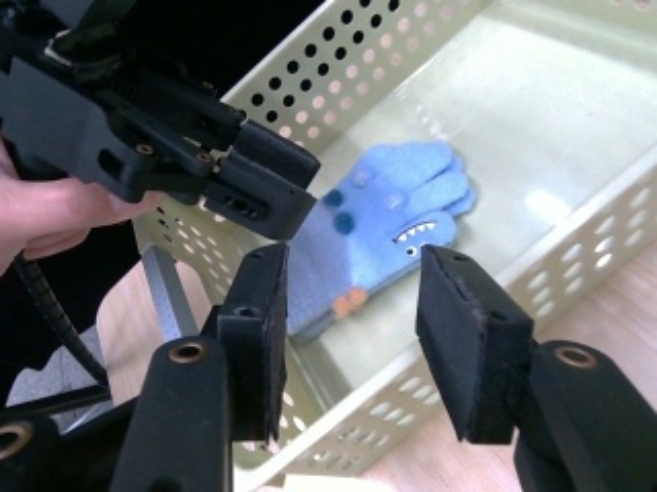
range to the blue glove at pixel 378,218 (millimeters)	250
point 522,353 minus point 1,456 depth (millimeters)	23
lens-to-point 401,185 distance (millimeters)	259
range to point 339,281 (millimeters)	239
which farther point 103,140 or point 600,130	point 600,130
point-to-point distance point 401,185–the blue glove at pixel 378,218 (millimeters)	25
